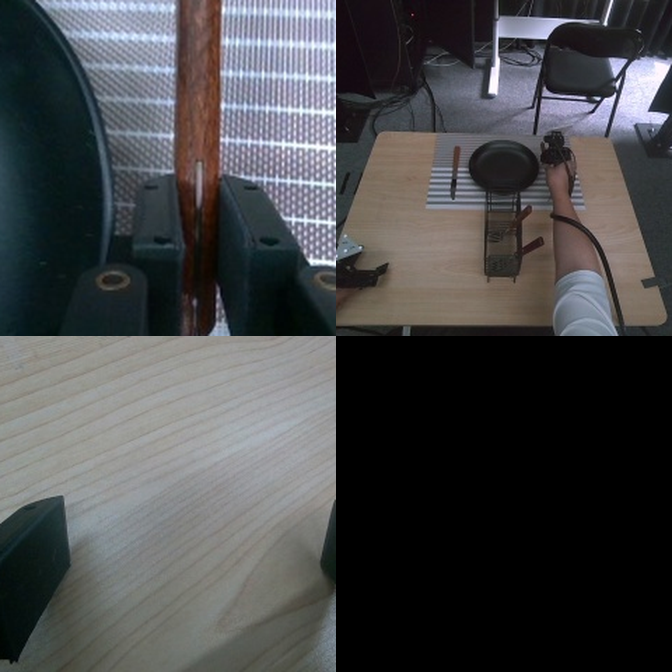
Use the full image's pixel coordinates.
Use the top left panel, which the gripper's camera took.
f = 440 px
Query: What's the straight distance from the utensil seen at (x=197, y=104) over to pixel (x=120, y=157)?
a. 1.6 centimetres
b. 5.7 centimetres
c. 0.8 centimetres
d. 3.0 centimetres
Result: b. 5.7 centimetres
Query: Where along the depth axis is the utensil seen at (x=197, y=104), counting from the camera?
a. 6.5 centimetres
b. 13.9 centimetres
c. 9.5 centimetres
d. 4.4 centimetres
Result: c. 9.5 centimetres
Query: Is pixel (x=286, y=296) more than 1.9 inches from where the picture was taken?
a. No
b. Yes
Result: b. Yes
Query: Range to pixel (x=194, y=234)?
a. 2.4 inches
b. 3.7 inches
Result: b. 3.7 inches
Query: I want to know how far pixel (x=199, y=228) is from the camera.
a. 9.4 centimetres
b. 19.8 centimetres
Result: a. 9.4 centimetres
